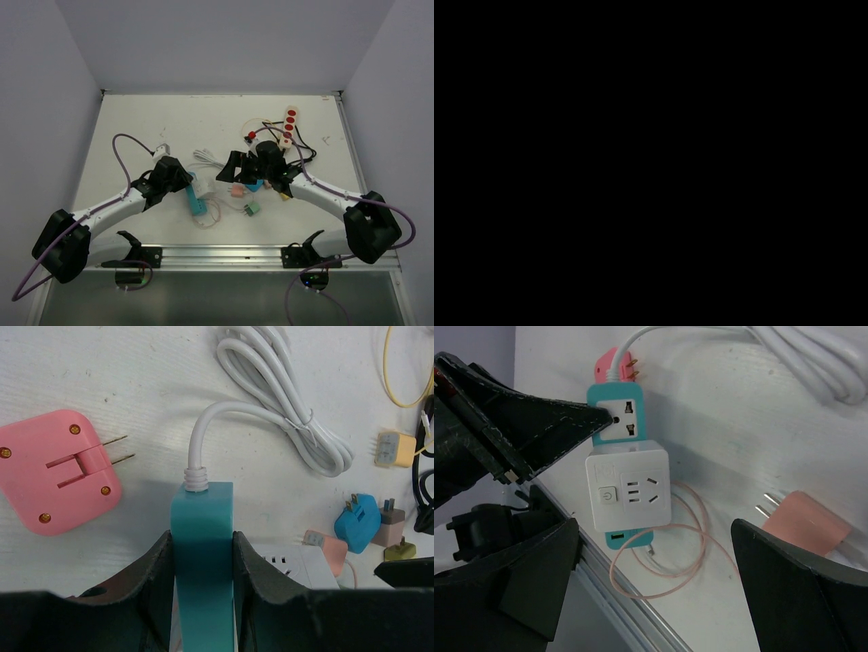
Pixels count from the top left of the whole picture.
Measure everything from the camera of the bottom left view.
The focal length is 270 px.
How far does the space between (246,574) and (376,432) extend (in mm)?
328

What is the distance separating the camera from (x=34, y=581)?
0.16 metres

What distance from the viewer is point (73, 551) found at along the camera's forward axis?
17.2cm

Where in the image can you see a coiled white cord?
(298, 428)

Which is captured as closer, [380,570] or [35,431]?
[35,431]

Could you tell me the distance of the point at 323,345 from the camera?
0.875 feet

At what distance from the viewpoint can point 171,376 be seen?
191mm

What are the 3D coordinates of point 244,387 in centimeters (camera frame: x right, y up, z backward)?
(2.0, 8.6, -21.8)

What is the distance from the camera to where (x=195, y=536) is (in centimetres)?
13.1

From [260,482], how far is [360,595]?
21.4 centimetres

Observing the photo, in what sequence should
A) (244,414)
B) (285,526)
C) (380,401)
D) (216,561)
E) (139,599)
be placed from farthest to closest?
(380,401) > (285,526) > (244,414) > (216,561) > (139,599)

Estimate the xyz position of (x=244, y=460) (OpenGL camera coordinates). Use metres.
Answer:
(0.021, 0.027, -0.234)

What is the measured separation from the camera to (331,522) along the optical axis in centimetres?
30.8

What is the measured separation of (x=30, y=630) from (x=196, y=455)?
0.378 ft

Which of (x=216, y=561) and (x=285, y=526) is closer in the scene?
(x=216, y=561)

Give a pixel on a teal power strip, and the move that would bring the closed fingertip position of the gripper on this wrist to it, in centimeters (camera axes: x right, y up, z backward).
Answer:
(201,523), offset (-0.1, 0.9, 1.9)

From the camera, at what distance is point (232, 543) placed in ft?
0.44

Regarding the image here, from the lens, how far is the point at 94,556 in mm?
179

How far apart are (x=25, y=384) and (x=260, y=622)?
0.17 meters
